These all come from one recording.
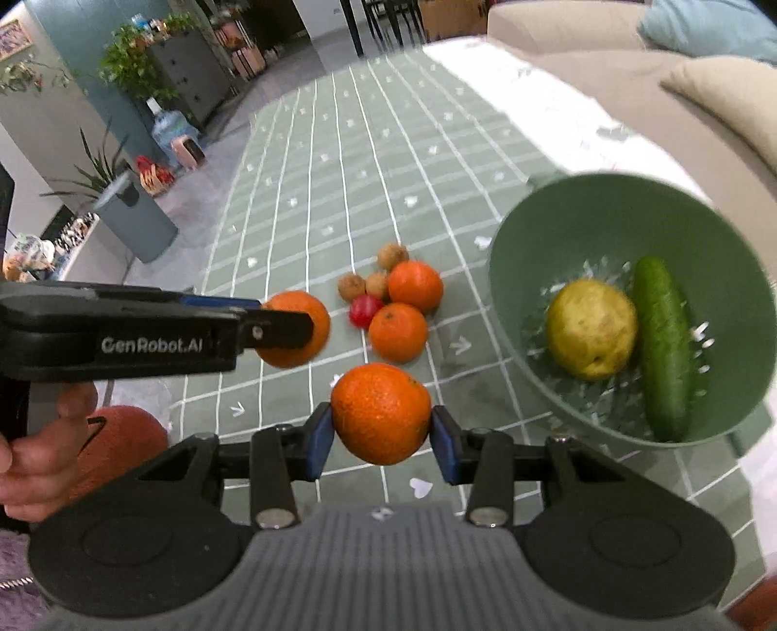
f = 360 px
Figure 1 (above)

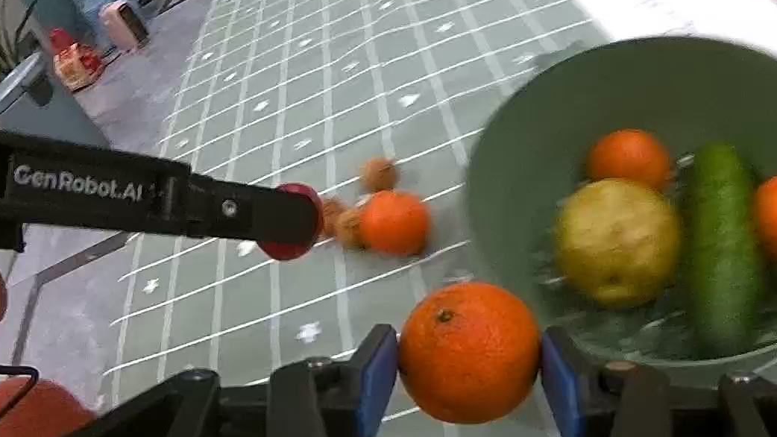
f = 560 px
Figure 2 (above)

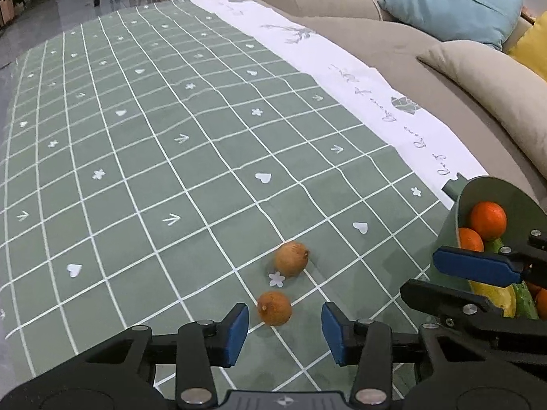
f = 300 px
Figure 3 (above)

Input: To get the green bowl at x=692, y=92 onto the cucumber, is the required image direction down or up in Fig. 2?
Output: down
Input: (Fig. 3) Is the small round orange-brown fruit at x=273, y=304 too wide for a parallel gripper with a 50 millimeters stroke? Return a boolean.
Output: False
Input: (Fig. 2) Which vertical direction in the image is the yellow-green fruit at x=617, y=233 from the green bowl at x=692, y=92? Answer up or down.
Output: down
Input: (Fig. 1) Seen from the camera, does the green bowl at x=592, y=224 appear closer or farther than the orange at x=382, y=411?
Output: farther
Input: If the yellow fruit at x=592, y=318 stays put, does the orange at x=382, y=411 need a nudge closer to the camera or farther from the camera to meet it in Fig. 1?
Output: farther
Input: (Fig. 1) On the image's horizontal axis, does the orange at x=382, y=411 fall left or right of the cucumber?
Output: left
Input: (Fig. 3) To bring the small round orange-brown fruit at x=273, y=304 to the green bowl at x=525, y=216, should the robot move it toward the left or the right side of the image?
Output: right
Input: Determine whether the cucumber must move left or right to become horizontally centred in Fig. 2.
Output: left
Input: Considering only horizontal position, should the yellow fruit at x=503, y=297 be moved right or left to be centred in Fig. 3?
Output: left
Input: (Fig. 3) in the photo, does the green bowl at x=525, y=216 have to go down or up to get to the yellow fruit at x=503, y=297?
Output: down
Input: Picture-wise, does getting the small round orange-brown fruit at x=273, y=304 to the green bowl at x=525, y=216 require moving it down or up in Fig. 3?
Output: up
